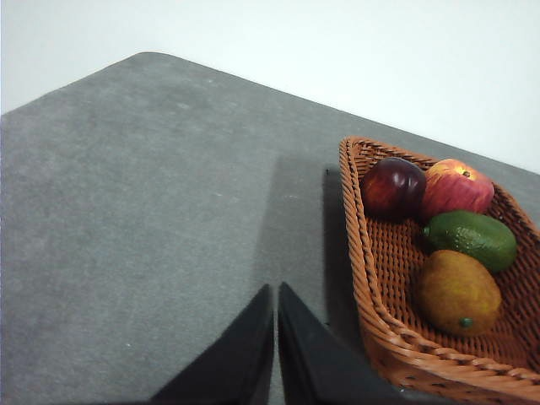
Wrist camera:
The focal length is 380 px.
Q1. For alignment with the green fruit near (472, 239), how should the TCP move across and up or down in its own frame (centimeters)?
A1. It's 16.9 centimeters to the right and 7.6 centimeters down in the gripper's frame.

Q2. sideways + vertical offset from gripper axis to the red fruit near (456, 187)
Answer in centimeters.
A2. In the gripper's own frame, pointing the fingers straight at the red fruit near (456, 187) calls for a shift of 17.4 centimeters to the right and 4.6 centimeters down.

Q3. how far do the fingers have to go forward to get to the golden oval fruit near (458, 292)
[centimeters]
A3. 12.2 centimeters along the approach axis.

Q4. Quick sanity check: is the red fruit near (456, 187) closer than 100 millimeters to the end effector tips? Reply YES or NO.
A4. NO

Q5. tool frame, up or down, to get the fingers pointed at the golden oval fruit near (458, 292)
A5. To aim directly at the golden oval fruit near (458, 292), the end effector must shift, in its own frame, down.

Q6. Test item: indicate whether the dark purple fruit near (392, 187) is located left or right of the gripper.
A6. I'm going with right.

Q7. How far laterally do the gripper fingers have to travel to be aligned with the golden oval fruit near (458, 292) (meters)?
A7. Something like 0.124 meters to the right.

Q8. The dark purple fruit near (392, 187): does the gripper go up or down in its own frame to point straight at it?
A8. Shift down.

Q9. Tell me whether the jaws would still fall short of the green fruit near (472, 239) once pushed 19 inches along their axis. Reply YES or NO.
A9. NO

